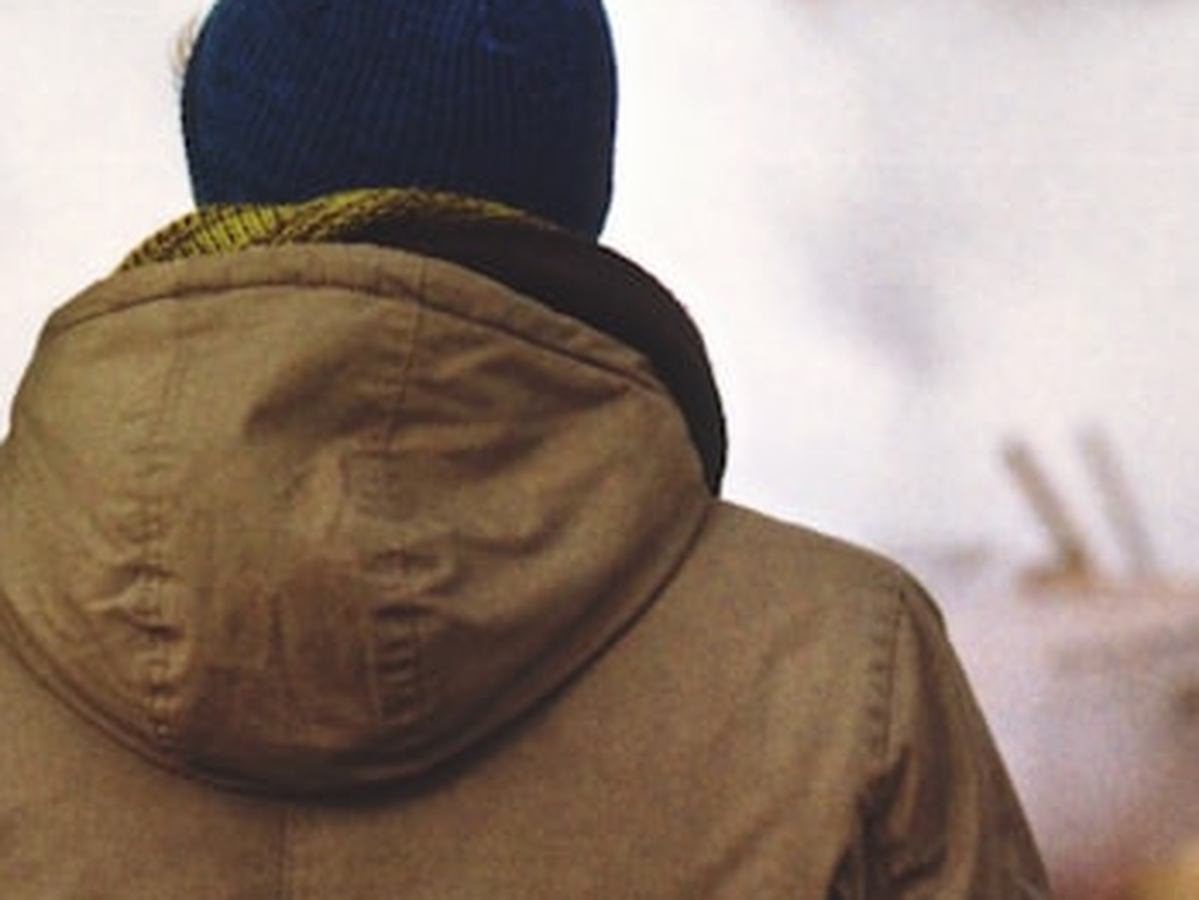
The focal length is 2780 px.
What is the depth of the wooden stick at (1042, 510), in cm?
619.5
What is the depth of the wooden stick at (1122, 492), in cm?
652.7
